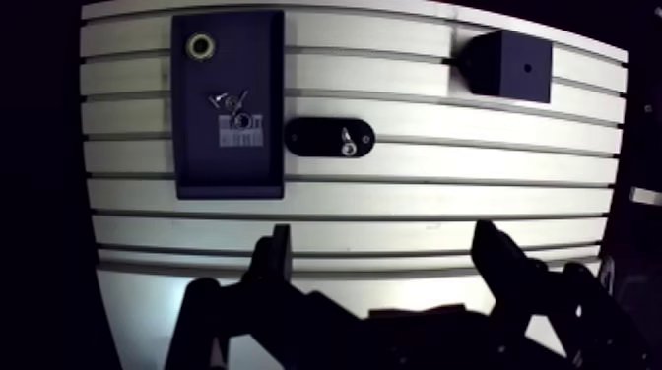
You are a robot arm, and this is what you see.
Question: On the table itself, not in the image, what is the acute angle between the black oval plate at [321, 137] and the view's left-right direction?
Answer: approximately 1°

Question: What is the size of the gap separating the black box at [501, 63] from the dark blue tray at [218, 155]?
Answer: approximately 209 millimetres

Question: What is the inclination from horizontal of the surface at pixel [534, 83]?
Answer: approximately 1°

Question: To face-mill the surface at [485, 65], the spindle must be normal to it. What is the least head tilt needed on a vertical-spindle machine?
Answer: approximately 84°

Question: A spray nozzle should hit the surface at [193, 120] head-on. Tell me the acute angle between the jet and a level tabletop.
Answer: approximately 87°

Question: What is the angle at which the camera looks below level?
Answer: approximately 74°

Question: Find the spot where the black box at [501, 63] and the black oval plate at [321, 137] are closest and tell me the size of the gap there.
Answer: approximately 130 millimetres

